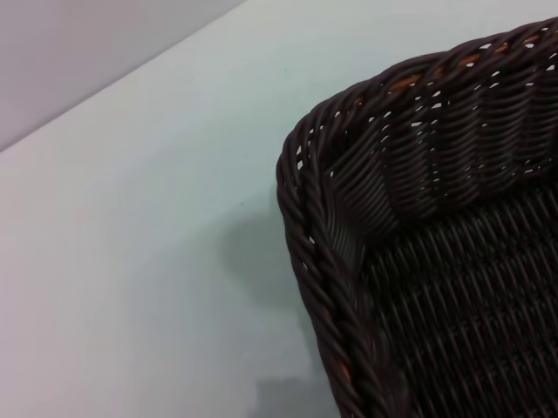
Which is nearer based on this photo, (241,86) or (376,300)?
(376,300)

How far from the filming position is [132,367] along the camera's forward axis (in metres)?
0.302

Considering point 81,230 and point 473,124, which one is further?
point 81,230

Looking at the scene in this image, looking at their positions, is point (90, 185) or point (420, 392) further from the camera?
point (90, 185)

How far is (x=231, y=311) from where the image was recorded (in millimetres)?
306

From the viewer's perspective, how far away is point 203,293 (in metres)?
0.313

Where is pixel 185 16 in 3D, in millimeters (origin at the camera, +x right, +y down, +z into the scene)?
(-61, -135, 370)

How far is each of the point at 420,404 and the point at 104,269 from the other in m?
0.198

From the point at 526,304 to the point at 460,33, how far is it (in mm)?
179

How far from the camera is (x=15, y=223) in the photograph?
35.2 centimetres

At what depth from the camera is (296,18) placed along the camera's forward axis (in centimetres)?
37.6

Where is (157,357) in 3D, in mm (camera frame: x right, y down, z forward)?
(-65, 83, 302)

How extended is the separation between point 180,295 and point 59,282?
0.079m

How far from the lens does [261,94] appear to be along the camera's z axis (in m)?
0.358

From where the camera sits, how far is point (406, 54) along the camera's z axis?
1.149ft

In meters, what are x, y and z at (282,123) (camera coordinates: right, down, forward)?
(0.006, -0.058, 0.348)

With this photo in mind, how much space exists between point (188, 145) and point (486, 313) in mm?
207

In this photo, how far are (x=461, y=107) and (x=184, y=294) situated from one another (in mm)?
183

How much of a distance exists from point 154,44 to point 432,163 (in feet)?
0.708

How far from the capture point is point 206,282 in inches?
12.41

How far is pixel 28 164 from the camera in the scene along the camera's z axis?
36.8 cm
